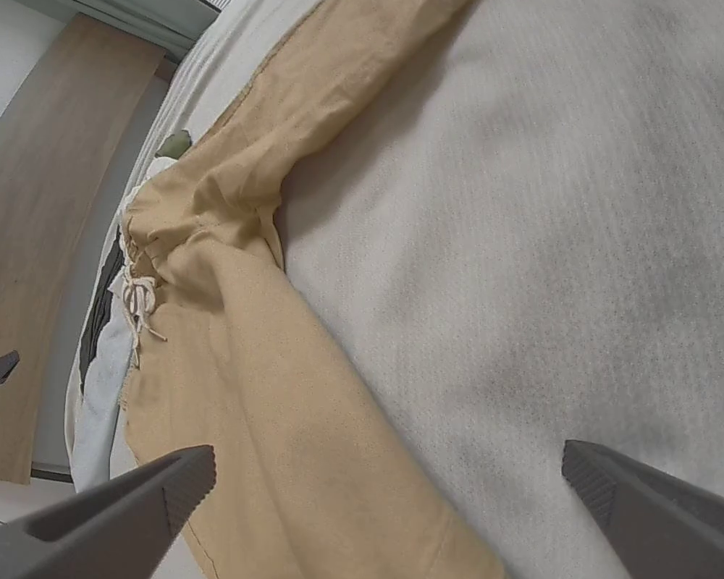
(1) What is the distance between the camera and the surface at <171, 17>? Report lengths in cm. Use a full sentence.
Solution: From where the picture was taken, the surface at <171, 17> is about 106.2 centimetres away.
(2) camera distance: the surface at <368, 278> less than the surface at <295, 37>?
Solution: Yes
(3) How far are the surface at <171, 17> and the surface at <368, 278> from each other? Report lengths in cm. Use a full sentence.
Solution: The distance from the surface at <171, 17> to the surface at <368, 278> is 148.6 centimetres.
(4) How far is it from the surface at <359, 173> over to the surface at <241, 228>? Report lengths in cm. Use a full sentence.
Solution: In the real scene, the surface at <359, 173> and the surface at <241, 228> are separated by 10.1 centimetres, point to point.
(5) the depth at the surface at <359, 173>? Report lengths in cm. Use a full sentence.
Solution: The image puts the surface at <359, 173> at a depth of 18.4 centimetres.
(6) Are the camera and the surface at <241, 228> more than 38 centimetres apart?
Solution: No
